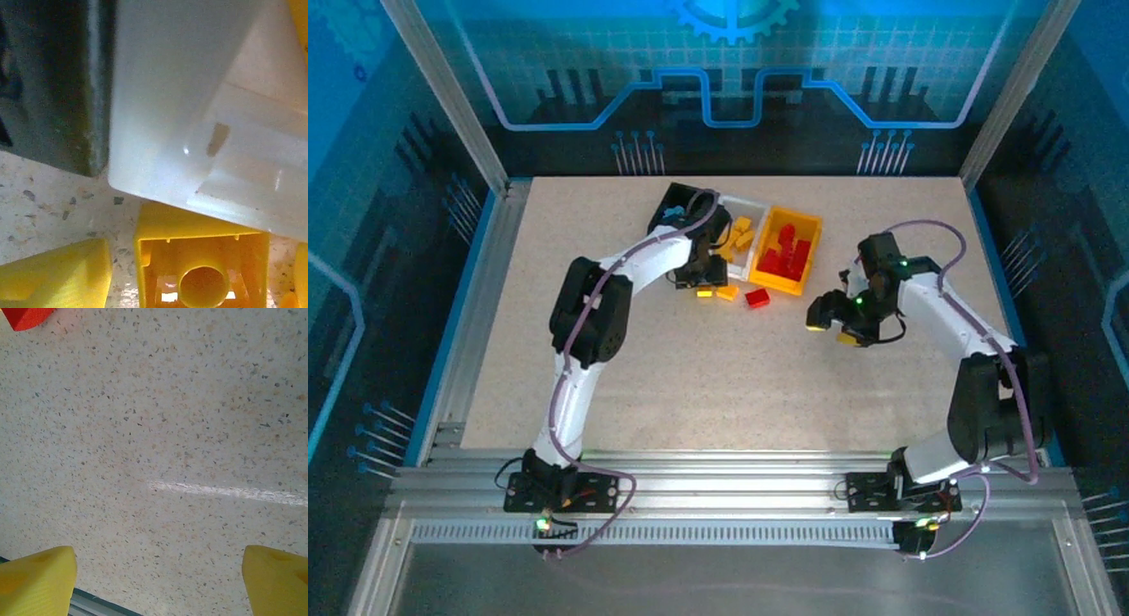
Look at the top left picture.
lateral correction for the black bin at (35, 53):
Left.
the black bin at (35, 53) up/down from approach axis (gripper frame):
0.07 m up.
